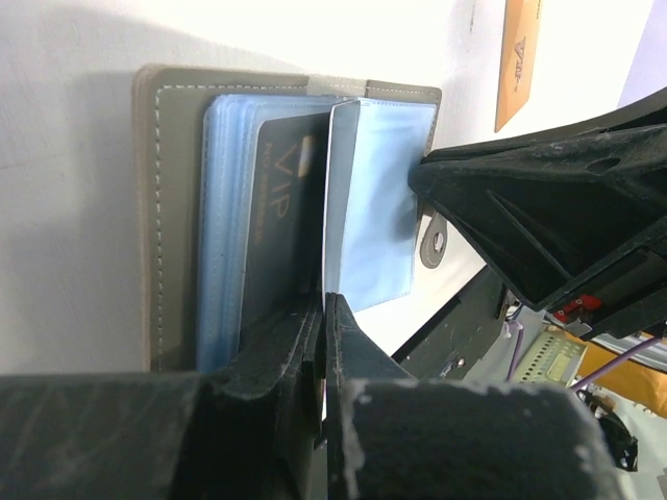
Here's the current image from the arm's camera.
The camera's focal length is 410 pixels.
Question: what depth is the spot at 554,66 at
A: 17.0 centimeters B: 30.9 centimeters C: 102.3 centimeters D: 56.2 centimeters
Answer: B

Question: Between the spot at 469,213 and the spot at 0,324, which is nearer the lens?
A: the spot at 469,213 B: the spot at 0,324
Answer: B

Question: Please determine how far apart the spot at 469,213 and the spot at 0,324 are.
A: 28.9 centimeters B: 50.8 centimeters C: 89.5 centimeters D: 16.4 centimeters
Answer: D

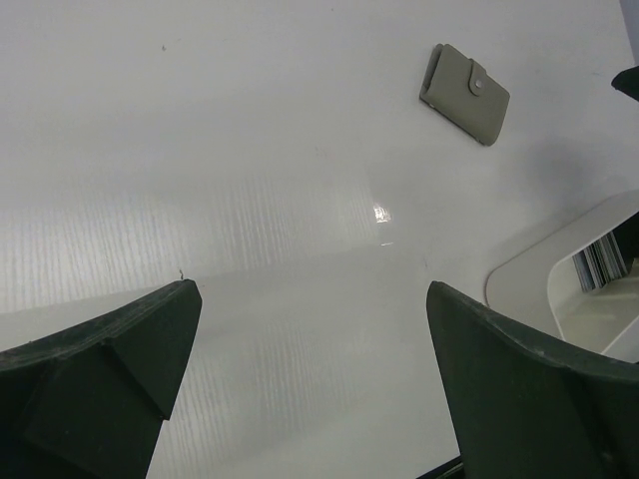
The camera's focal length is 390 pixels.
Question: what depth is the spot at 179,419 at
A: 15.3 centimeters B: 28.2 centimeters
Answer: B

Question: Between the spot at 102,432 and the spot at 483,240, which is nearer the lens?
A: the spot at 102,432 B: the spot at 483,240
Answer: A

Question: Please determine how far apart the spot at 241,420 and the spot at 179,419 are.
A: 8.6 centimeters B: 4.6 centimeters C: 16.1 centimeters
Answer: B

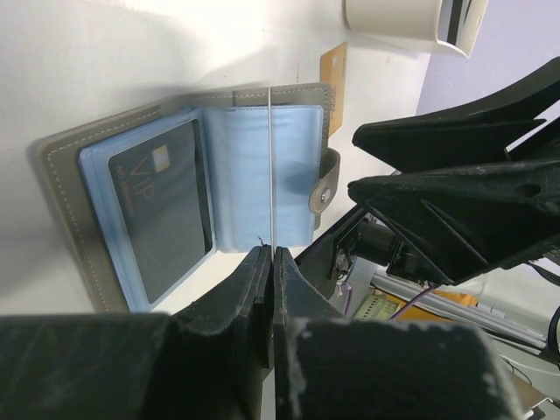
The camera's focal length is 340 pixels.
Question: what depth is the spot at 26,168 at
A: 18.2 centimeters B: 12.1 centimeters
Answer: B

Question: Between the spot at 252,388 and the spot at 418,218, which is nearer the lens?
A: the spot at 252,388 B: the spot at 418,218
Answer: A

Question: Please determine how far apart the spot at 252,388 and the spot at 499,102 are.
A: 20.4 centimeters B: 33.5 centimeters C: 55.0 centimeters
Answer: A

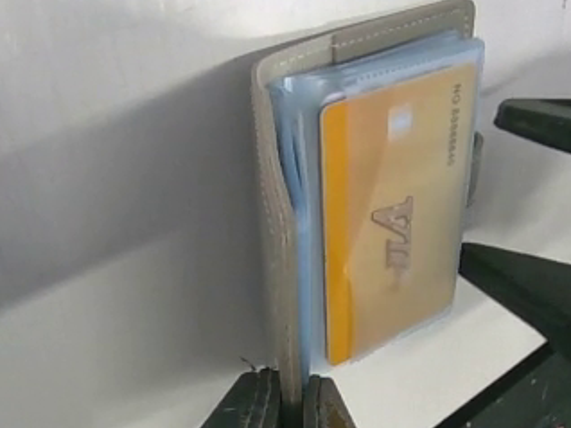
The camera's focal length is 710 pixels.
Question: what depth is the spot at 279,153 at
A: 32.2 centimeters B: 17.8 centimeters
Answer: B

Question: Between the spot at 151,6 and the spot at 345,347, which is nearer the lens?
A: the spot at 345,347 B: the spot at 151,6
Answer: B

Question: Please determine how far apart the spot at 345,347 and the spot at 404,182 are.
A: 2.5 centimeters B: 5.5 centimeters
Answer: B

